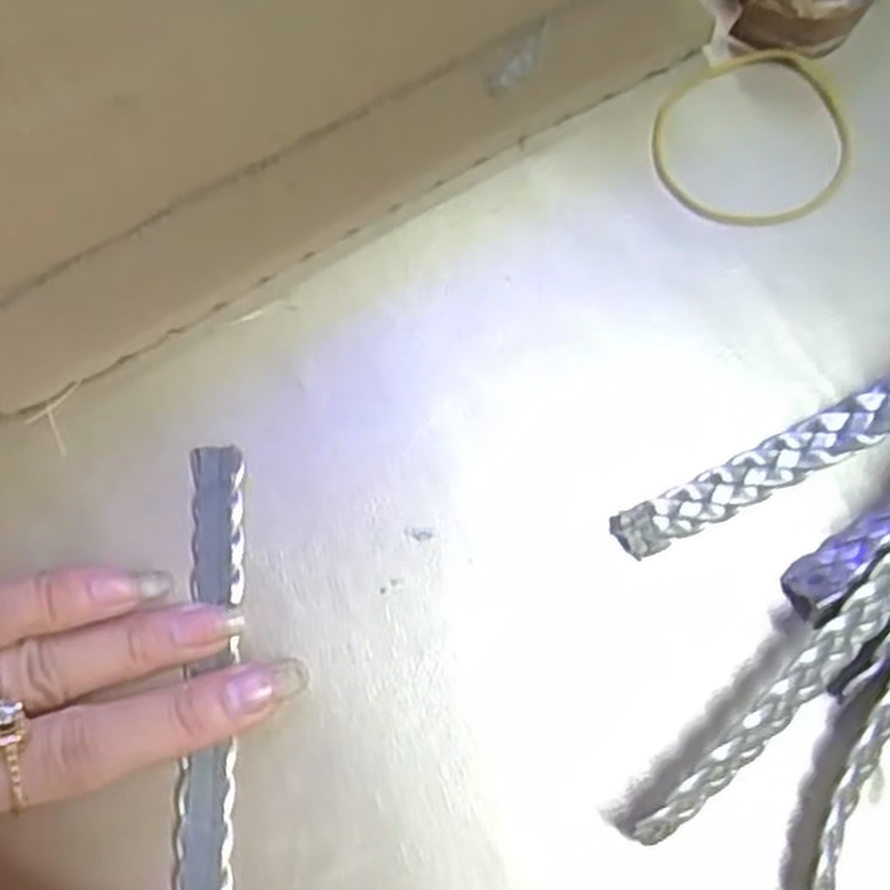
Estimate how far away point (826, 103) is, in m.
0.256
